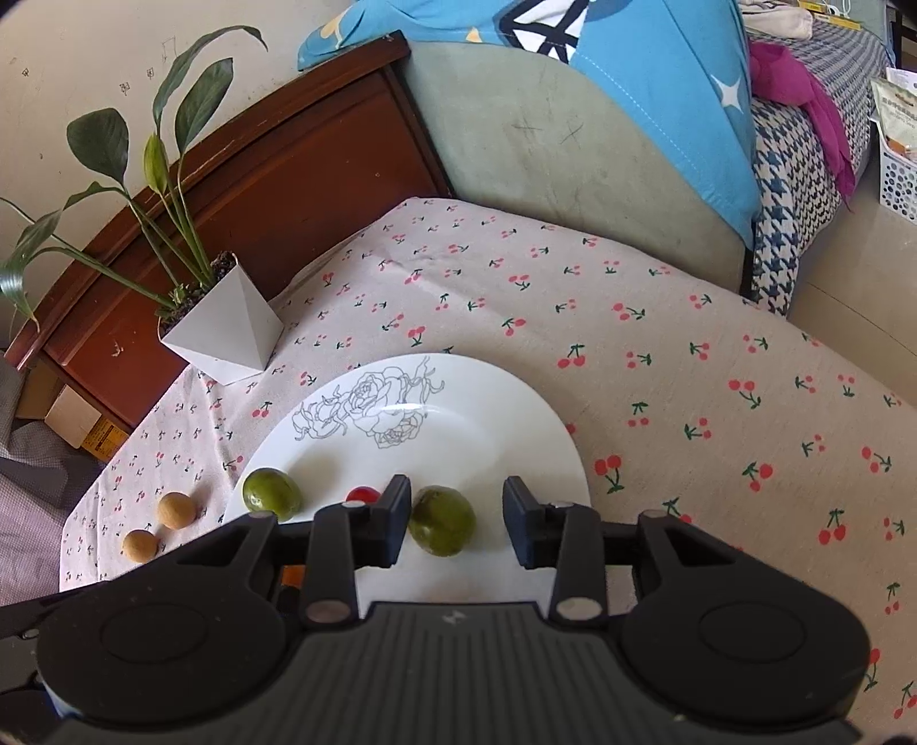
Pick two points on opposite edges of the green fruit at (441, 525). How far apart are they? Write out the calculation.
True span ≈ 2.7 cm
Endpoints: (433, 554), (453, 488)
Apparent span = sqrt((453 - 433)^2 + (554 - 488)^2) = 69 px
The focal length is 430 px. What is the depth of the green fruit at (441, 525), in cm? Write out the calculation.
Depth = focal length * true span / apparent span = 430 * 2.7 / 69 = 16.8 cm
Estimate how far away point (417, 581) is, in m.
0.170
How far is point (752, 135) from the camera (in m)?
0.178
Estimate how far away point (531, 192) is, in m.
0.352
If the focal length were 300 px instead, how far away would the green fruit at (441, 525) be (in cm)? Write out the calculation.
Depth = focal length * true span / apparent span = 300 * 2.7 / 69 = 11.7 cm
